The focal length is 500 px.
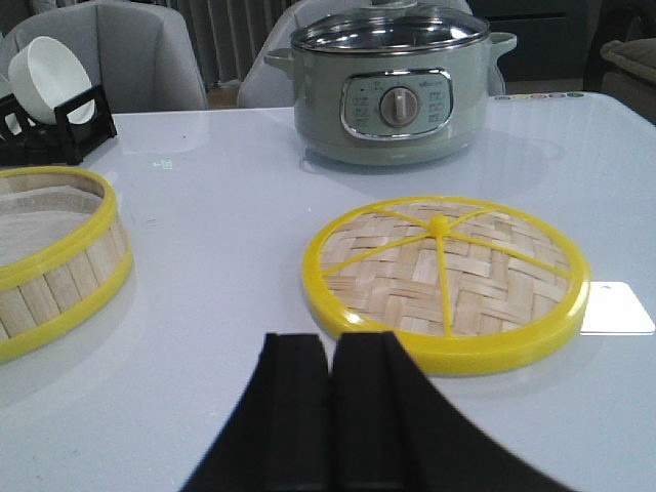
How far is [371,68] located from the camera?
1.713 feet

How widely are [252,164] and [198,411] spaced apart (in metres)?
0.389

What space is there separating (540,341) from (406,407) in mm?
269

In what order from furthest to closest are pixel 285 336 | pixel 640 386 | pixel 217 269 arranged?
pixel 217 269
pixel 640 386
pixel 285 336

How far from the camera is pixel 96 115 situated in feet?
2.417

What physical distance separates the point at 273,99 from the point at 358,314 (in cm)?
65.1

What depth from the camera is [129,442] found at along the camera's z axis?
295mm

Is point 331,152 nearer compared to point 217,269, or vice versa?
point 217,269

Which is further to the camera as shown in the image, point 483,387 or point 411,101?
point 411,101

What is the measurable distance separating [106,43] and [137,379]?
854 mm

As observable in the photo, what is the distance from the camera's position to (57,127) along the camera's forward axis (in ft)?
2.162

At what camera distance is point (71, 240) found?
37.5 centimetres

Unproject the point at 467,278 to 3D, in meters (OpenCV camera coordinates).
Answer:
(0.100, 0.031, 0.353)

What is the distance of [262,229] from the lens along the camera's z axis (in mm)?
501

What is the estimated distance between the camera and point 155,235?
505 millimetres

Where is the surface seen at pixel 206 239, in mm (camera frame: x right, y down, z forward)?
(-115, 5, 490)

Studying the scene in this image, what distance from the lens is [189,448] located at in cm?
28.9

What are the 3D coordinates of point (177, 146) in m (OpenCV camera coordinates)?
(-0.209, -0.125, 0.720)

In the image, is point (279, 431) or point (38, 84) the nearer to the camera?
point (279, 431)

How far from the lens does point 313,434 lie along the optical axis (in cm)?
8.0

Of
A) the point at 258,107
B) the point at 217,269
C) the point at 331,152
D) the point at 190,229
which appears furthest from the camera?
the point at 258,107

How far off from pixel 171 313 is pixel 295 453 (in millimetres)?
341

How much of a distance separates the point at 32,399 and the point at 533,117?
0.684 meters
